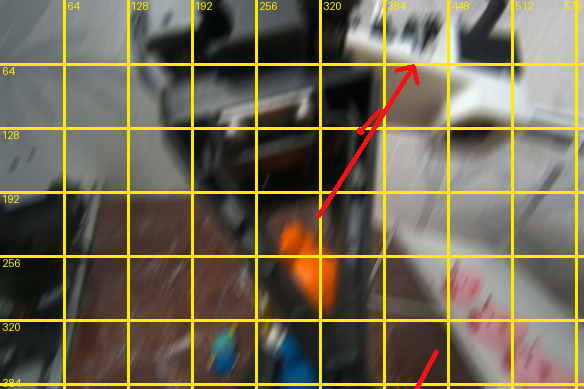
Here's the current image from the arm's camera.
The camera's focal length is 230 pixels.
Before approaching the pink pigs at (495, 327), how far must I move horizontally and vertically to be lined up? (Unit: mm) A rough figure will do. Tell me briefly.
You'd go 185 mm to the right and 117 mm down.
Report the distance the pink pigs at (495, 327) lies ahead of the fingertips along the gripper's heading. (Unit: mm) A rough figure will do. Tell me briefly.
Roughly 75 mm ahead of the tips.
